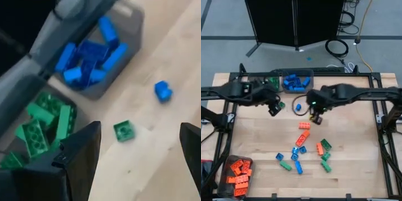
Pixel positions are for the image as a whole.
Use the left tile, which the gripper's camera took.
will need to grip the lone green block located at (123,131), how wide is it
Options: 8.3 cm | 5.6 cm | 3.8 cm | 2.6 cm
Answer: 3.8 cm
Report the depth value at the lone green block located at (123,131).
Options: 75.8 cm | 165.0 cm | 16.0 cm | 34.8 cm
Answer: 34.8 cm
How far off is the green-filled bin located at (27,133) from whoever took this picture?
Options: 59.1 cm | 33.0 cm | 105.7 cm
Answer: 33.0 cm
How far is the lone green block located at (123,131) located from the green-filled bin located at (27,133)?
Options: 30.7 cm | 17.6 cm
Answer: 17.6 cm
